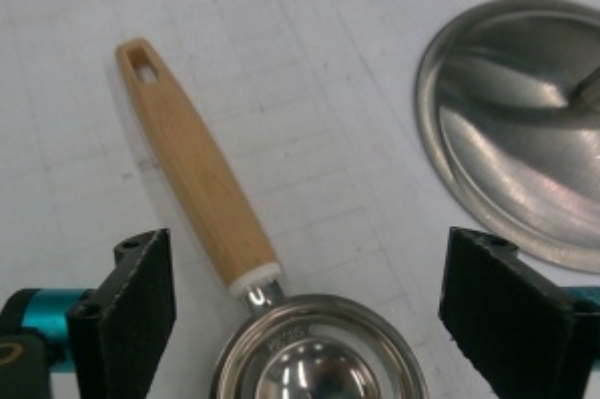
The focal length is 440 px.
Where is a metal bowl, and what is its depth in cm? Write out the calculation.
Location: (320, 395)
Edges: (213, 387), (424, 387)
Span in the image = 424 - 213 = 211 px
True span ≈ 7.0 cm
Depth = focal length · true span / span in the image = 440 · 7.0 / 211 = 14.6 cm
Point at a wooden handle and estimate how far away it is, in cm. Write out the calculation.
Location: (195, 169)
Edges: (167, 177), (218, 150)
Span in the image = √((218 - 167)² + (177 - 150)²) = 58 px
True span ≈ 2.2 cm
Depth = focal length · true span / span in the image = 440 · 2.2 / 58 = 16.7 cm
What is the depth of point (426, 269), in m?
0.174
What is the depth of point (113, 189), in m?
0.177
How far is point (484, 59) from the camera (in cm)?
20.5
